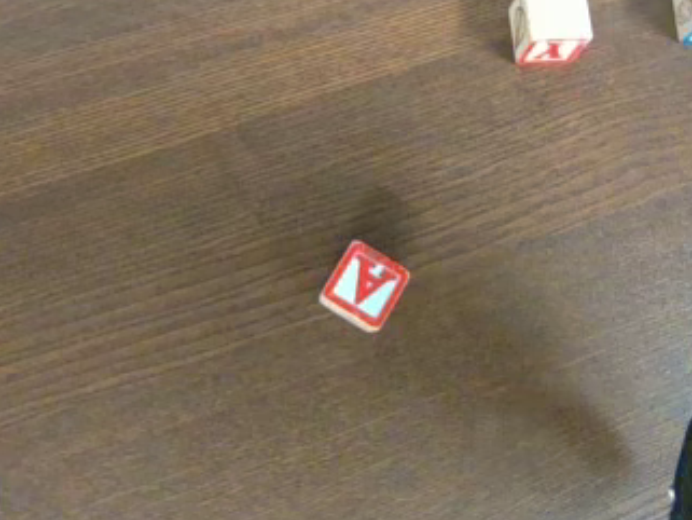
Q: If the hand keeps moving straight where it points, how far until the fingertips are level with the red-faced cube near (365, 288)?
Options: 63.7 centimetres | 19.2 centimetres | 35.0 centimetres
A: 19.2 centimetres
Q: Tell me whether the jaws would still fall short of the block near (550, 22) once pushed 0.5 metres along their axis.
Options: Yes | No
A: No
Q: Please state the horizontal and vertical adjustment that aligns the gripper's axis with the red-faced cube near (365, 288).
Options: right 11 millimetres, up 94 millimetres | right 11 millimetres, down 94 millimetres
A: right 11 millimetres, down 94 millimetres
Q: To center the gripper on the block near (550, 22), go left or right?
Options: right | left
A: right
